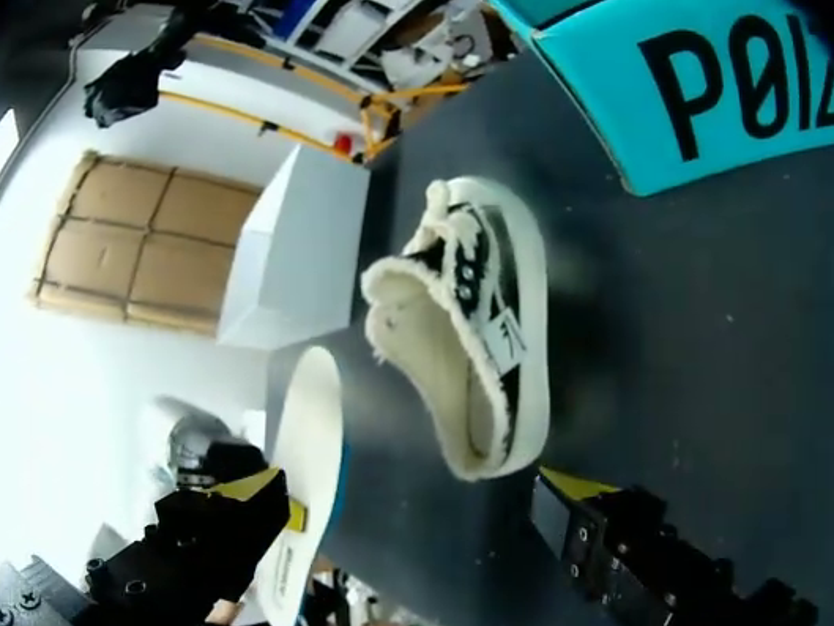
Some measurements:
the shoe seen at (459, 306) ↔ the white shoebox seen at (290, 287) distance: 12.3 inches
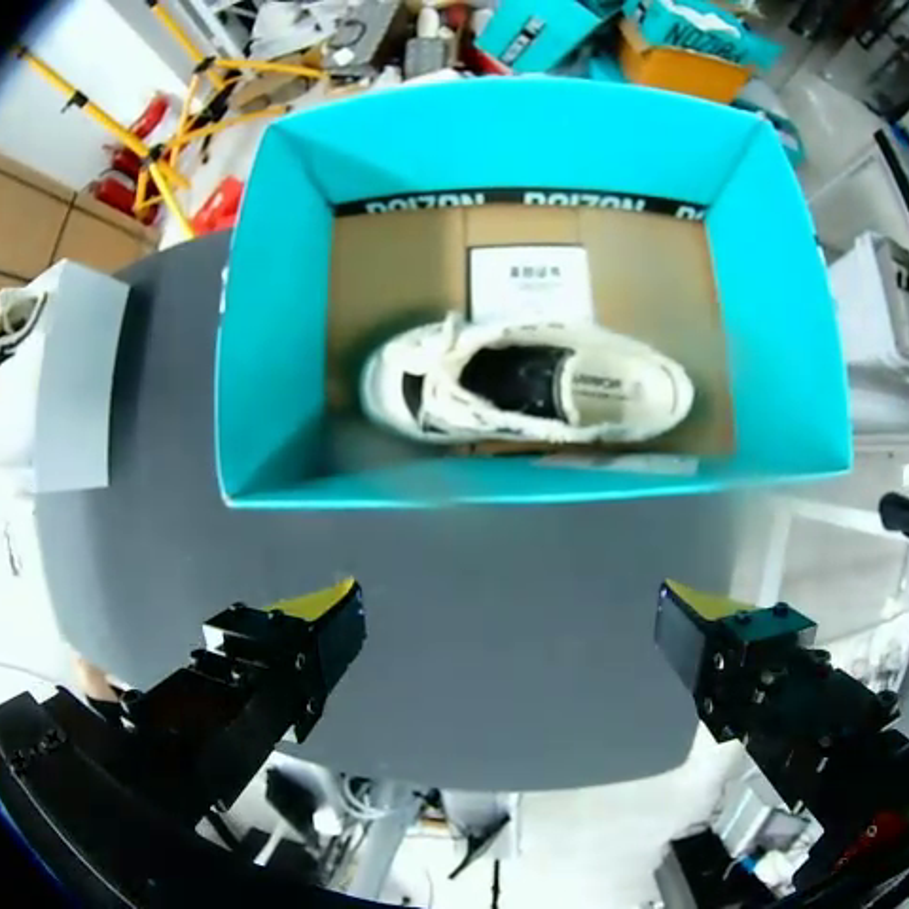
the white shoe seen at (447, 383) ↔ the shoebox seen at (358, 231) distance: 8.5 inches
